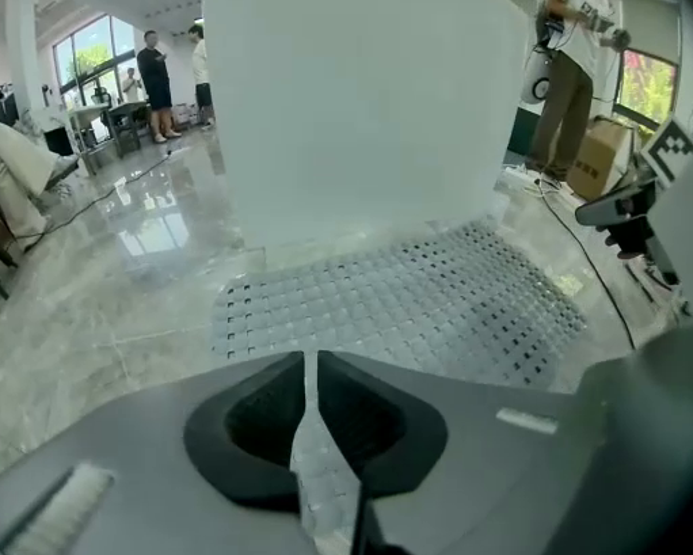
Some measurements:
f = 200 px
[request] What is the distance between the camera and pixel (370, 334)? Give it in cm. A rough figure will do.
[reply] 28cm, roughly.
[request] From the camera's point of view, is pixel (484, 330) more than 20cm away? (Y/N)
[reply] Y
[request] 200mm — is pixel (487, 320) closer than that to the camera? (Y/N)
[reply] N
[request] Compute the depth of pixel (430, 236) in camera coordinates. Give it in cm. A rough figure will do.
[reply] I'd estimate 45cm.
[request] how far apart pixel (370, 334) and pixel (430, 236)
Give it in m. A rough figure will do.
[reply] Around 0.29m.
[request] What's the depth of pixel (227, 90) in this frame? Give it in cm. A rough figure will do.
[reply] Its depth is about 18cm.
